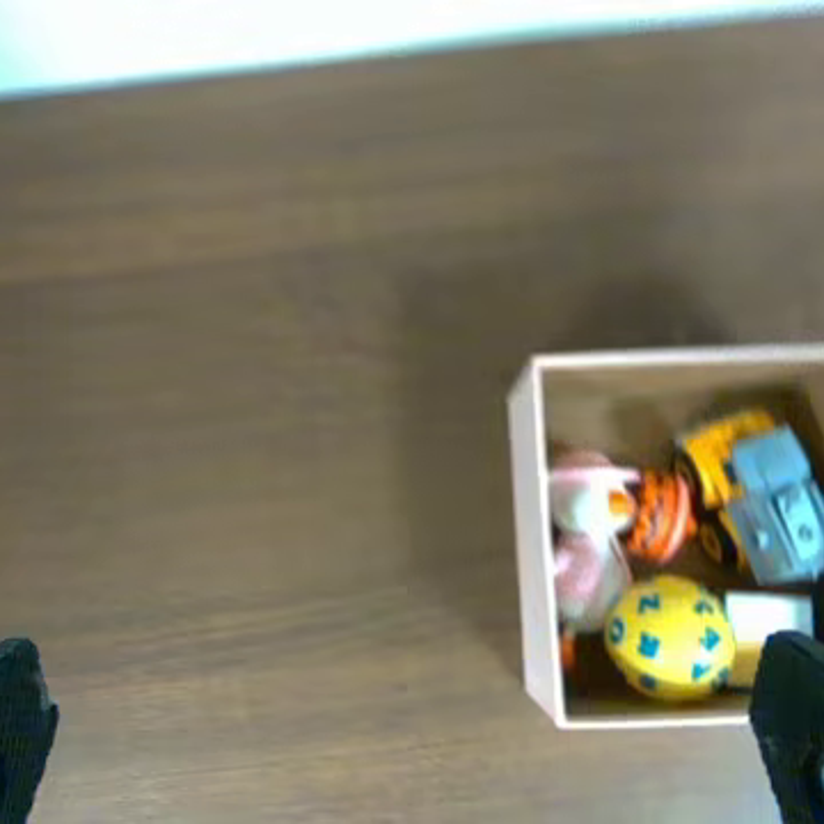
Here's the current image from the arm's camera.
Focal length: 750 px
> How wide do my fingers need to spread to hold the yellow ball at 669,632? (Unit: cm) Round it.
About 6 cm
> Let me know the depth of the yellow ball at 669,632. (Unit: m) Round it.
About 0.39 m
